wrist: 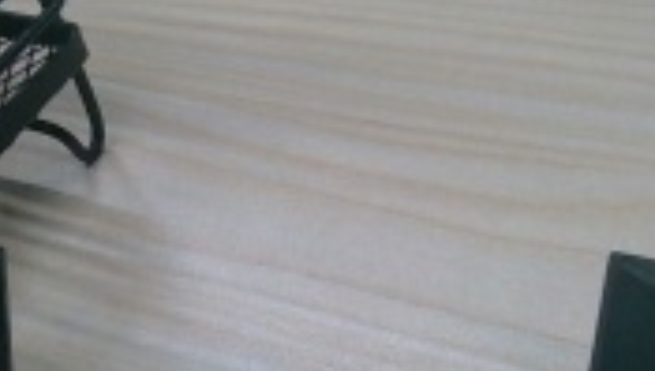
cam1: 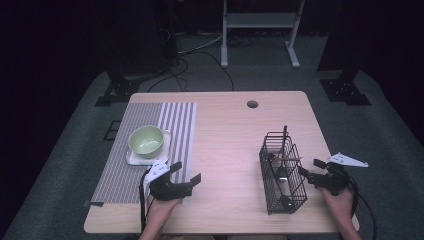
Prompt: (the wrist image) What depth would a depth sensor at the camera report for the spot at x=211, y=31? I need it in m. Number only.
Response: 0.207

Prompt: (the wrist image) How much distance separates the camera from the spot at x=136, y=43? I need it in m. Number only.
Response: 0.207

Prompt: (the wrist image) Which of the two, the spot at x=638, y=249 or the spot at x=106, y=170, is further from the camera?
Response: spot at x=106, y=170

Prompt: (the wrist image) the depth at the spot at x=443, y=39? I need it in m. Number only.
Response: 0.195

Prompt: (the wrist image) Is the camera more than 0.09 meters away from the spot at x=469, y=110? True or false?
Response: true

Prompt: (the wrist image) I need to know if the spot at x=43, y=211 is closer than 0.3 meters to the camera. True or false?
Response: true

